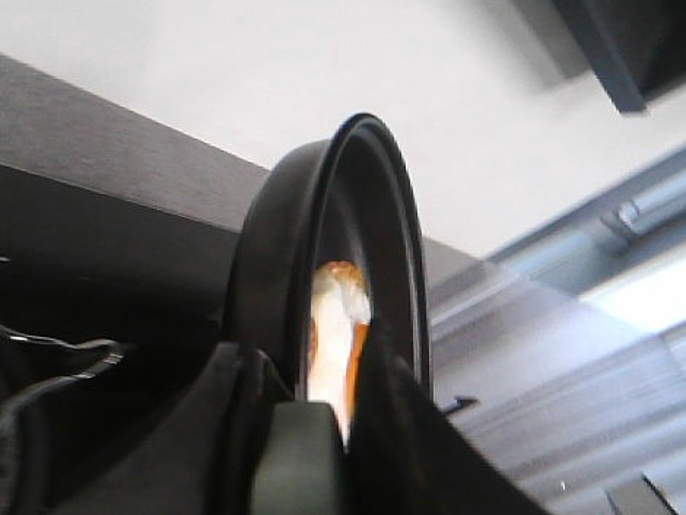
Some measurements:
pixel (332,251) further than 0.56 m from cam No.
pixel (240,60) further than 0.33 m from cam Yes.
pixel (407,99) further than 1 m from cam No.
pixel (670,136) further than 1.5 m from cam No.
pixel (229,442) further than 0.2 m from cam No.
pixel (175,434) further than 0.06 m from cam Yes.
